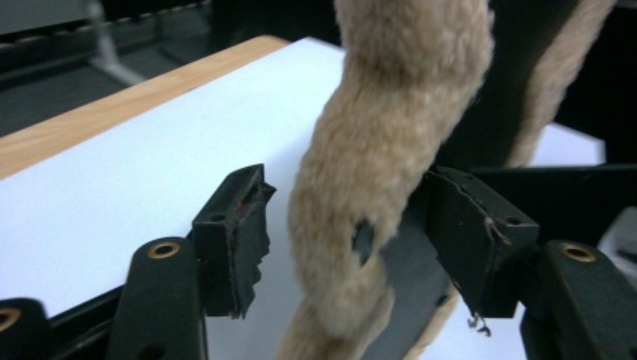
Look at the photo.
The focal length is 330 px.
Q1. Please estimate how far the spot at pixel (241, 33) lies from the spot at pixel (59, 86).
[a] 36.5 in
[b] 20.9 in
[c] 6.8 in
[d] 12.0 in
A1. [a] 36.5 in

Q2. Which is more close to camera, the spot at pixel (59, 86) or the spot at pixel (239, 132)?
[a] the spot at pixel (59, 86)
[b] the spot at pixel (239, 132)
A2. [b] the spot at pixel (239, 132)

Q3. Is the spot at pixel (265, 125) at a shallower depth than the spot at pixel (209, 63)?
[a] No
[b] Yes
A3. [b] Yes

